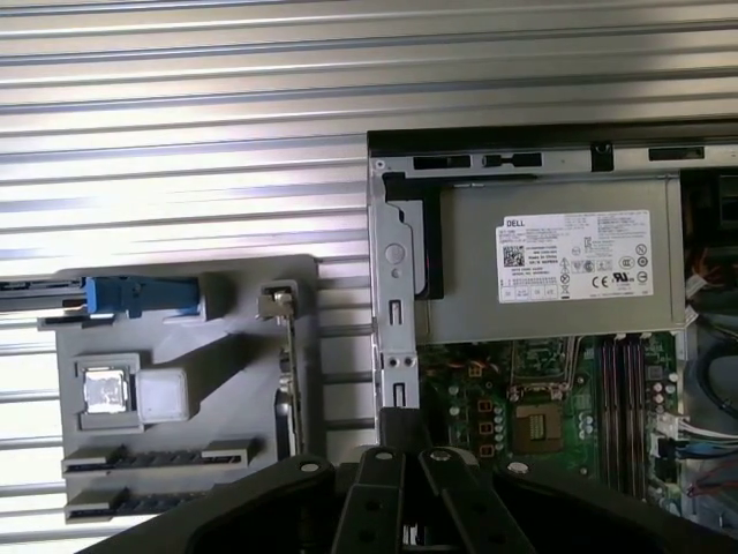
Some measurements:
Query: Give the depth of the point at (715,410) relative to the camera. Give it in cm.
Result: Around 37.8 cm.
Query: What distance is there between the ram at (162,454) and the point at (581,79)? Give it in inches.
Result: Around 18.2 in.
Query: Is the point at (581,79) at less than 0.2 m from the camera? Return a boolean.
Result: False
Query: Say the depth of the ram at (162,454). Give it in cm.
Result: Around 36.9 cm.
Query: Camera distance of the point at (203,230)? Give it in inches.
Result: Around 14.9 in.
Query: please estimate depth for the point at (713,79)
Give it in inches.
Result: Around 14.6 in.
